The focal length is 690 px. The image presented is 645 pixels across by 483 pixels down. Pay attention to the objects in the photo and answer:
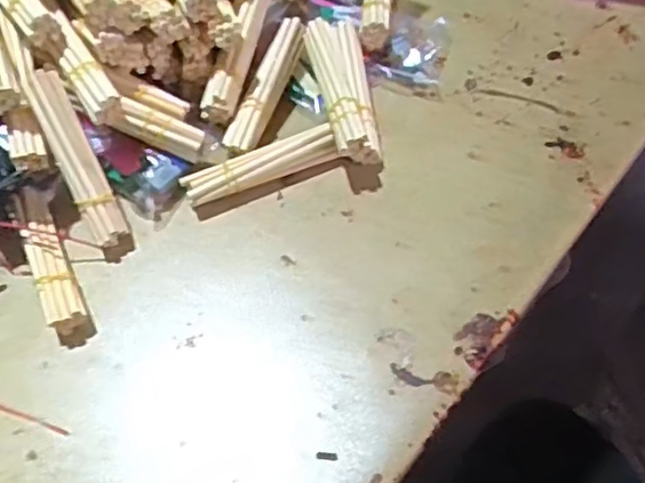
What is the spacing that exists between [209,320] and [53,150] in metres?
0.133

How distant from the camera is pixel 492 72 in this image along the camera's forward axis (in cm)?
47.8

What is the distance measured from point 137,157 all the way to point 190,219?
49 mm

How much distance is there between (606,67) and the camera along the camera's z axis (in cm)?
47.6

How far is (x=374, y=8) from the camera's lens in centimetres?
47.5

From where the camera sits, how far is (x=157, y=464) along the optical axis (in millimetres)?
347

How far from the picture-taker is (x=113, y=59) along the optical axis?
1.351 ft

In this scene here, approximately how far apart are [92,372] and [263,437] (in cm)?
10.0

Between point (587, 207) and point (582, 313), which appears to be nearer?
point (587, 207)

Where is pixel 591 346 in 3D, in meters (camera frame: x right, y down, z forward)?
(0.331, 0.129, 0.852)

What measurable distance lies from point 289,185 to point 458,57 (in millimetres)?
159

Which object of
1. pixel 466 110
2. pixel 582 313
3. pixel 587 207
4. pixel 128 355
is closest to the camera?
pixel 128 355

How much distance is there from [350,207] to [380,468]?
0.157 metres

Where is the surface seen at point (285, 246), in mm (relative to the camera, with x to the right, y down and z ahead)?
(-22, 3, 410)

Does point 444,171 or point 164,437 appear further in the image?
point 444,171

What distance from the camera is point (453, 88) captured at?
473 millimetres

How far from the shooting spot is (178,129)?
16.55 inches

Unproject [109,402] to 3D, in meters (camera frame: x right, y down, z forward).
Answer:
(-0.111, 0.084, 0.364)

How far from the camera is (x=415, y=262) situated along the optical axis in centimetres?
40.1

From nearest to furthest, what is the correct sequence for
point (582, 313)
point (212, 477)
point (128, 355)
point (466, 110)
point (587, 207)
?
point (212, 477), point (128, 355), point (587, 207), point (466, 110), point (582, 313)

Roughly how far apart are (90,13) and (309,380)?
0.241 metres

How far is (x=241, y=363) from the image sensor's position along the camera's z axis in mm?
373

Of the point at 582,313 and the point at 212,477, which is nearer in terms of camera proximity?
the point at 212,477
